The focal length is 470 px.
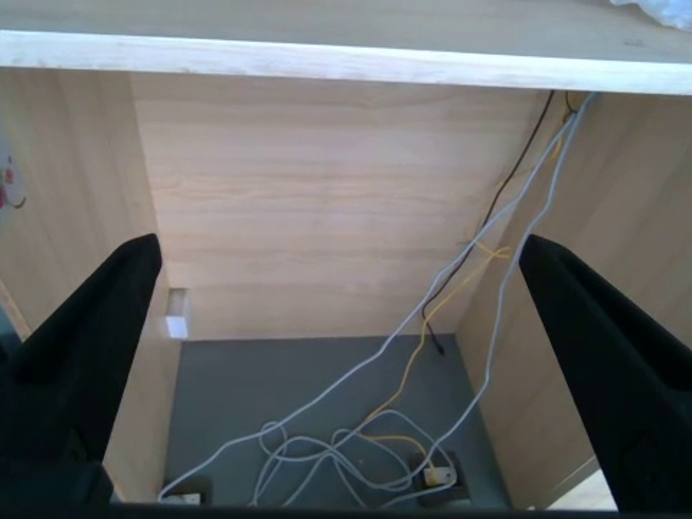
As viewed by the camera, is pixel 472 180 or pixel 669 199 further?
pixel 472 180

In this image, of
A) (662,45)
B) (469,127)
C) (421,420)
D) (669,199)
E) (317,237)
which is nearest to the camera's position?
(662,45)

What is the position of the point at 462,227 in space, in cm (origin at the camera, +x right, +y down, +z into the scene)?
(26.2, -6.8, 109.8)

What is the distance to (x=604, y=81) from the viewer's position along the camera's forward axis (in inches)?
11.27

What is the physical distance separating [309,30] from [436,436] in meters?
1.098

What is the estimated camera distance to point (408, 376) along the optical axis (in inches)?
50.04

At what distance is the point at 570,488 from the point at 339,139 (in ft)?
2.560

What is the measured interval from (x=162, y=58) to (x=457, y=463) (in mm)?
1136

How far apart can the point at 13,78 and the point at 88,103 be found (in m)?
0.184

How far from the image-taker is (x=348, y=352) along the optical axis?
4.238ft

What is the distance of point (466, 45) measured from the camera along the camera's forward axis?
0.275 m

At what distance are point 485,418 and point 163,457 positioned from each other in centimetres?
77.0

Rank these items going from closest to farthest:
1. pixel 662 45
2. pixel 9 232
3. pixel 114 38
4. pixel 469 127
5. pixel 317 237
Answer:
pixel 114 38, pixel 662 45, pixel 9 232, pixel 469 127, pixel 317 237

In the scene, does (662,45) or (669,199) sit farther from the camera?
(669,199)

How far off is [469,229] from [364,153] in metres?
0.337

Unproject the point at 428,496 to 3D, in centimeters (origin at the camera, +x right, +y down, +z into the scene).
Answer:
(18.9, 53.5, 108.5)

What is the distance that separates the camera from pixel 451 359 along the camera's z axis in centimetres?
132.0

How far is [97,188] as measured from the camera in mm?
596

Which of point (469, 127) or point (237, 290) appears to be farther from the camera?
point (237, 290)

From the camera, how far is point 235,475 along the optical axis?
105.7 cm

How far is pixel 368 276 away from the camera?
1.166 metres

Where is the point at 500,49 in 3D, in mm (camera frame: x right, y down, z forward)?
(86, -115, 274)

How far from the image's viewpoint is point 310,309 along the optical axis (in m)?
1.224
